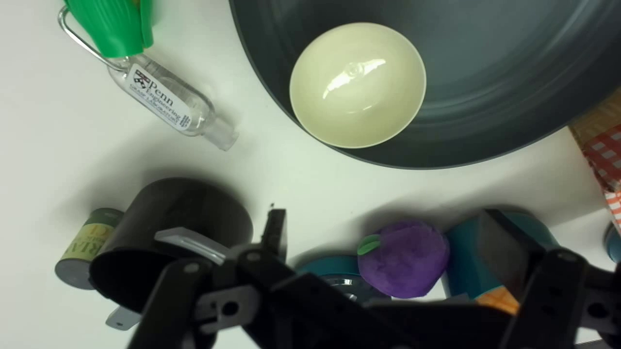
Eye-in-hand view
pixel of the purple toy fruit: (405,259)
